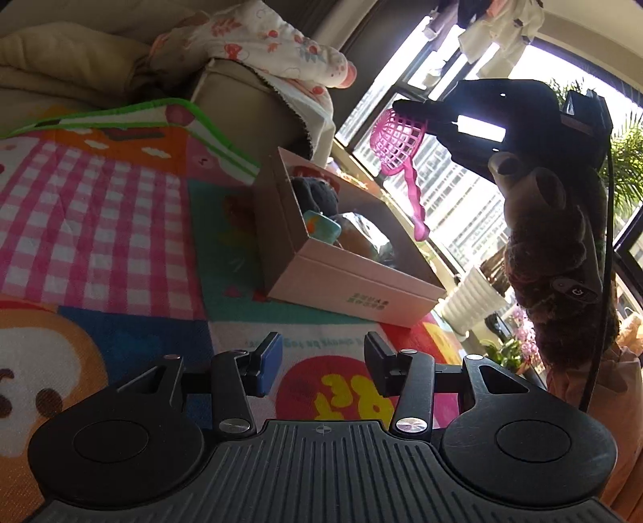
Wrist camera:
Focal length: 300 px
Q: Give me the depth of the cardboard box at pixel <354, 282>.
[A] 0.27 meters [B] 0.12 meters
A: A
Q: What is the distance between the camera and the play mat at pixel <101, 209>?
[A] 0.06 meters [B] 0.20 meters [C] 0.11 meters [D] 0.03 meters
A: B
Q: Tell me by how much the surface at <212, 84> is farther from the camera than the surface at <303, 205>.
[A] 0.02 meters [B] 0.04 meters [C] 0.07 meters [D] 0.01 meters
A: C
